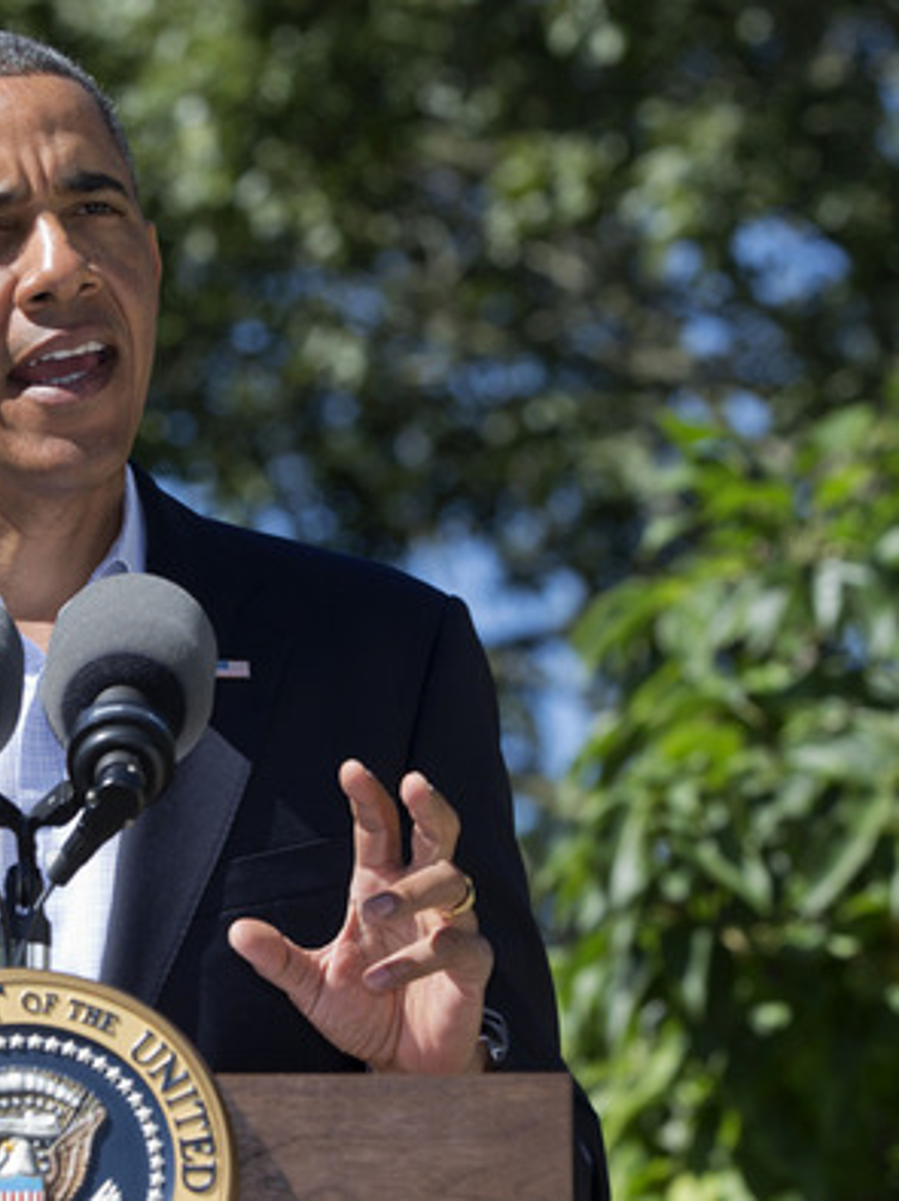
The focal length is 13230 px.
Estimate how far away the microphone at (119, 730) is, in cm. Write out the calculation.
Edges: (86, 586), (94, 855)
Actual span across the view ≈ 12.4 cm
Span in the image = √((94 - 86)² + (855 - 586)²) = 269 px
Distance from the camera = focal length · actual span / span in the image = 13230 · 12.4 / 269 = 609.9 cm
